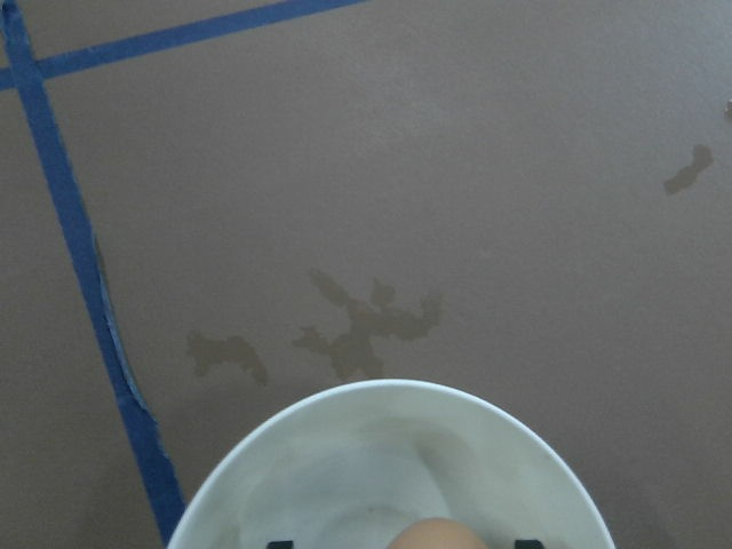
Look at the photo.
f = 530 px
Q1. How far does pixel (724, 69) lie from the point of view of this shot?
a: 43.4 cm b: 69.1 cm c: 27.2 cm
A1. c

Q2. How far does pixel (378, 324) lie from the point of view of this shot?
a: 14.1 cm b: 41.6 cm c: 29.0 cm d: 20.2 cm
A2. d

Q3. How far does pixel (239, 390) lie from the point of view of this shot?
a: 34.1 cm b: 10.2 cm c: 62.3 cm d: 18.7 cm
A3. d

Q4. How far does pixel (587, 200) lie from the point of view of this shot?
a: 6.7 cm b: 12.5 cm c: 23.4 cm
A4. c

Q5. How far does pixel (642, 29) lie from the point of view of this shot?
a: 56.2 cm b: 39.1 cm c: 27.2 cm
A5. c

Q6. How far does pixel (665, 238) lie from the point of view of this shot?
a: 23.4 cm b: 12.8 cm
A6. a

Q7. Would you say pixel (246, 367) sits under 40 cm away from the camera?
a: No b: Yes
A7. b

